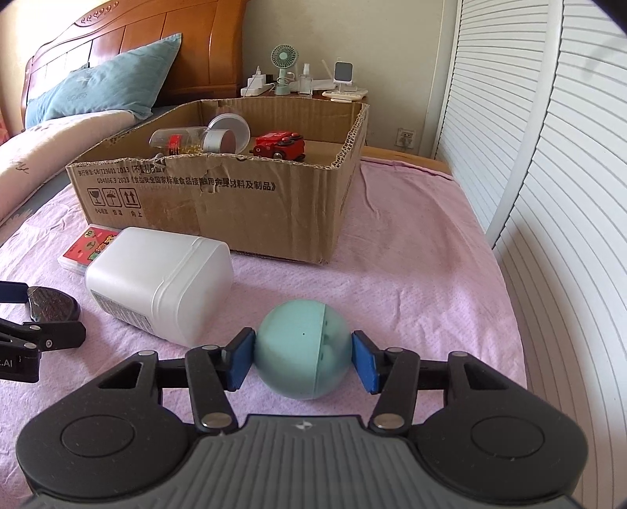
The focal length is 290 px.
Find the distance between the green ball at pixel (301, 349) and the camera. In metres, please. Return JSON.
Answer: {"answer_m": 0.114}
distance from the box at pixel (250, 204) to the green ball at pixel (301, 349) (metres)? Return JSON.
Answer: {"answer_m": 0.103}
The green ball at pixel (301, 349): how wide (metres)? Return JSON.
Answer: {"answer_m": 0.042}
